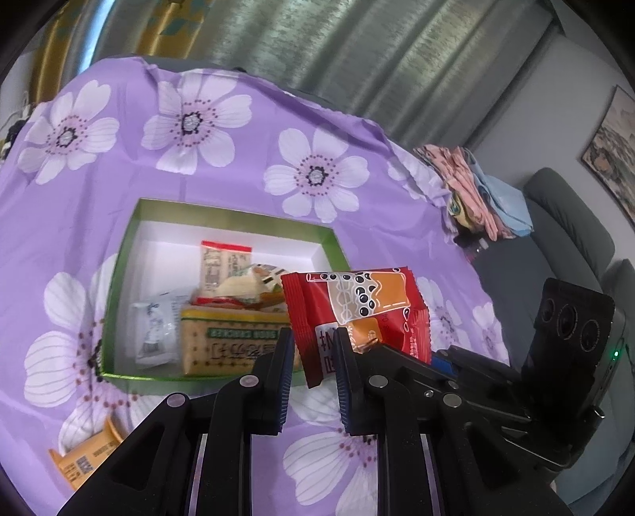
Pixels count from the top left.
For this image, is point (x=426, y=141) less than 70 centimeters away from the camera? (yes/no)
no
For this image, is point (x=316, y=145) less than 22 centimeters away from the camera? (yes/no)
no
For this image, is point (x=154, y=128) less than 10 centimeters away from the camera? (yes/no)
no
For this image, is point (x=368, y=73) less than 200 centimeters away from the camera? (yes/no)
yes
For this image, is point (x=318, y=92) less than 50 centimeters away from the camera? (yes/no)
no
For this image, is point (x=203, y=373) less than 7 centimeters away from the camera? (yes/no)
no
